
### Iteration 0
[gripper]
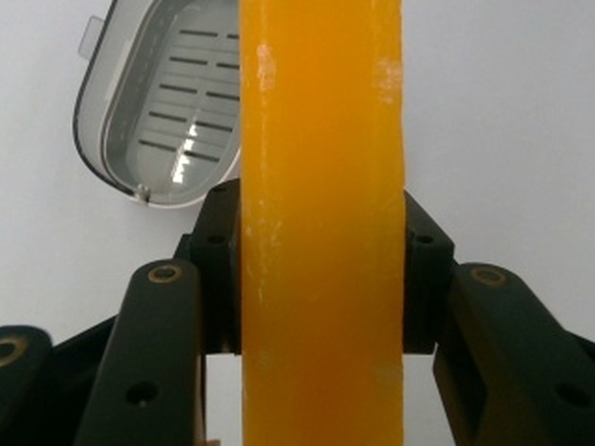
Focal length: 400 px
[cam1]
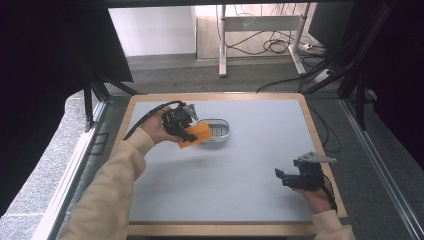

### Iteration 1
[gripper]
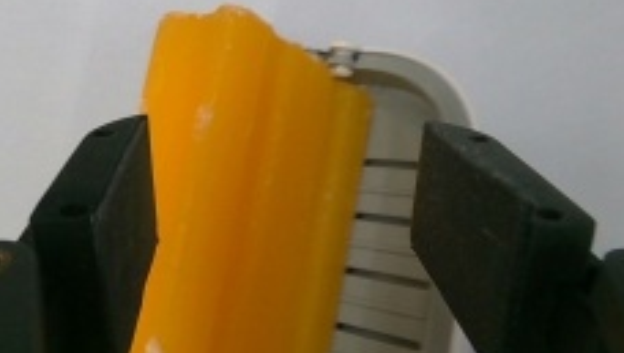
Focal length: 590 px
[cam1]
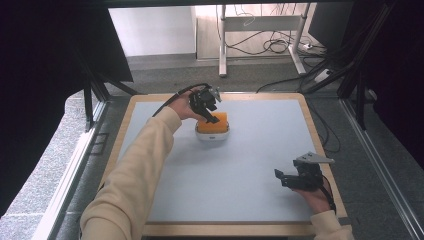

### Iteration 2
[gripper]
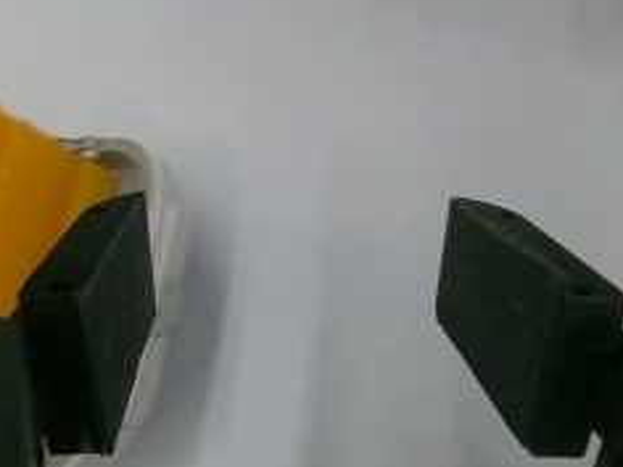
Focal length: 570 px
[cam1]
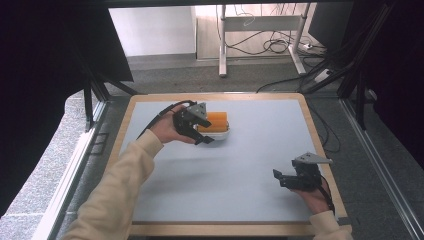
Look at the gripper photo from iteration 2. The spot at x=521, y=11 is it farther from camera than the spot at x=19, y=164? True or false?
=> true
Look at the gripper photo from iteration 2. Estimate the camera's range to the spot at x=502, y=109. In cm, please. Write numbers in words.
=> twenty-seven centimetres
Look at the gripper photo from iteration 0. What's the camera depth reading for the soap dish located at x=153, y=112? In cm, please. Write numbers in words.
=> twenty-two centimetres
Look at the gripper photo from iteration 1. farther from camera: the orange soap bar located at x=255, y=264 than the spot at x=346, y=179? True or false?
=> false
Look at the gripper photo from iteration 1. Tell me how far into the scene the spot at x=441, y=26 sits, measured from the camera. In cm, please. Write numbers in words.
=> twenty-three centimetres
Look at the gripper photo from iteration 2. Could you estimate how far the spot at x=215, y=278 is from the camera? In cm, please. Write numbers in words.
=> twenty-four centimetres
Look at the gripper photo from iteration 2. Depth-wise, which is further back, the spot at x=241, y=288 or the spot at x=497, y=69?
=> the spot at x=497, y=69
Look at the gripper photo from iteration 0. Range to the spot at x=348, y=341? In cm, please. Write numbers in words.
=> eight centimetres
